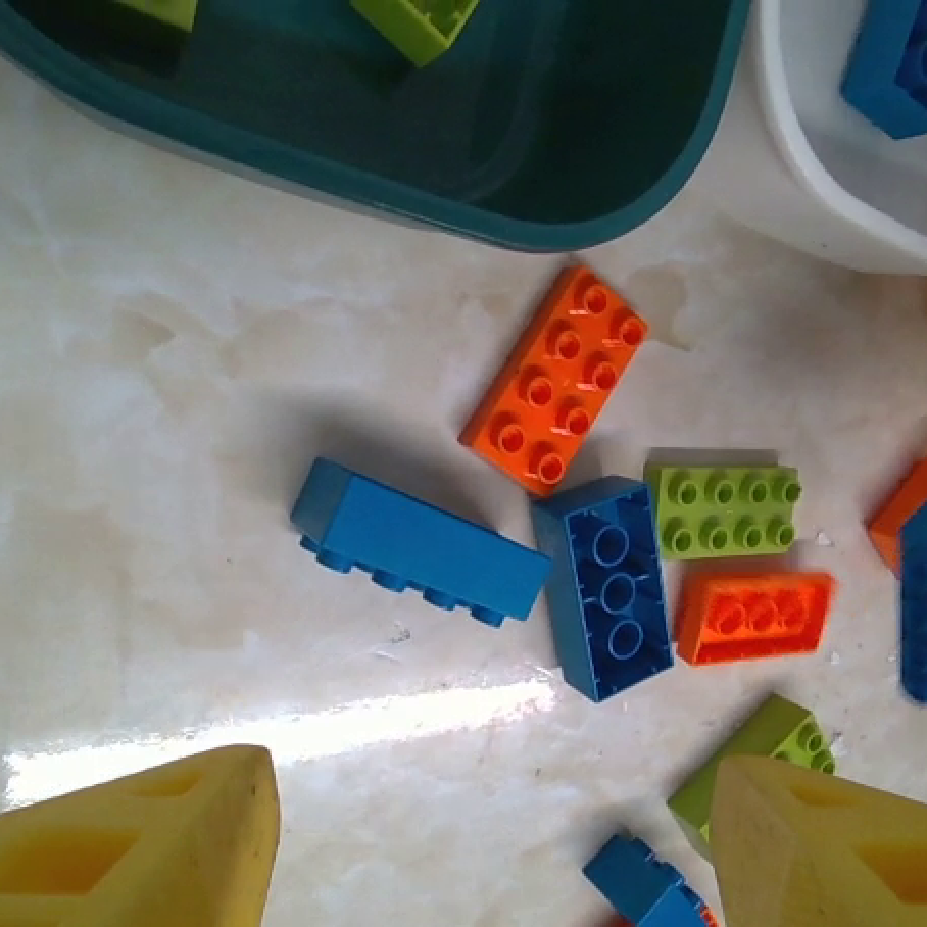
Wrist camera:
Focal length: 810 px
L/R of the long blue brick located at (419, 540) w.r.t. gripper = left
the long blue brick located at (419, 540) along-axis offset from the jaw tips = 10.8 cm
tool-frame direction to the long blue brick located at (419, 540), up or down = down
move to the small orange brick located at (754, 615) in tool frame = right: 9.1 cm, then down: 9.0 cm, then forward: 16.8 cm
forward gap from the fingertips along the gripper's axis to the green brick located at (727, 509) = 18.0 cm
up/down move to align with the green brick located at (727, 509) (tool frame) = down: 5.4 cm
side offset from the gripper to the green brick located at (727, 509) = right: 8.0 cm
